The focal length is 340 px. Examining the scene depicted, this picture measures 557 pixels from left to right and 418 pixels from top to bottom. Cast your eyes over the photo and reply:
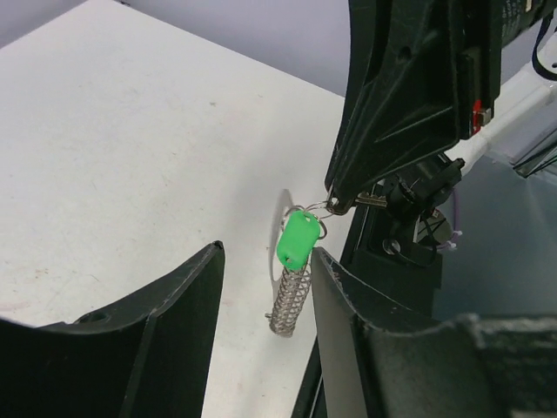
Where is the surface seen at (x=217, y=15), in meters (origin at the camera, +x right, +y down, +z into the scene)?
(-0.132, -0.440, 0.755)

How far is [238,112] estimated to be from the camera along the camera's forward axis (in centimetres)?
64.8

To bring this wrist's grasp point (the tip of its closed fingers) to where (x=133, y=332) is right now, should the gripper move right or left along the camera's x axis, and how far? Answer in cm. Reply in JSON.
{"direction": "left", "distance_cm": 2.1}

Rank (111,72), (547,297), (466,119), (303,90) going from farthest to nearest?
(303,90) → (111,72) → (547,297) → (466,119)

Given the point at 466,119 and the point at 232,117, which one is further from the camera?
the point at 232,117

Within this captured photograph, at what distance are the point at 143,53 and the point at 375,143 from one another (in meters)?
0.659

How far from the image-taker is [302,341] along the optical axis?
44.1cm

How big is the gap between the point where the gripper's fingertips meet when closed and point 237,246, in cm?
35.2

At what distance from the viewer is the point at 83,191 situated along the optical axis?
1.619ft

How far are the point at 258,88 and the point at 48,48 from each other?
40.2 centimetres

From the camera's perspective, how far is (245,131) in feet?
2.049

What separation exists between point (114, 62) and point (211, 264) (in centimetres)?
67.8

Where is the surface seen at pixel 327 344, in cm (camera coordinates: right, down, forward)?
(1.5, 3.9, 10.0)

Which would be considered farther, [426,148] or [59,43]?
[59,43]

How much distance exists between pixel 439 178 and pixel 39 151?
581mm

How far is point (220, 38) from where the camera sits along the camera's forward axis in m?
0.790

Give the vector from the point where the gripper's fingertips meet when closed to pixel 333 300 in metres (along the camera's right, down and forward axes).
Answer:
(0.020, 0.006, -0.061)

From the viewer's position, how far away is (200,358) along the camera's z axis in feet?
0.370

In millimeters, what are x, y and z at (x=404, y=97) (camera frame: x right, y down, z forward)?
(69, -62, 183)

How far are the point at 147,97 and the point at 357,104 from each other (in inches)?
21.12

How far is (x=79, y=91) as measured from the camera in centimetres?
59.7

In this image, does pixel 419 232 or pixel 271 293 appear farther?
pixel 419 232

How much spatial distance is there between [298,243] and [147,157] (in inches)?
16.58

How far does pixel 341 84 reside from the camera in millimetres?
769

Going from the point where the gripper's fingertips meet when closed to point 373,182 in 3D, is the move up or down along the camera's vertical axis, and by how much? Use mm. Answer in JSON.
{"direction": "up", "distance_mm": 35}

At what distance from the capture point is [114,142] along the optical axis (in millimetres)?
552

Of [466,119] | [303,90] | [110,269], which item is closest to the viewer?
[466,119]
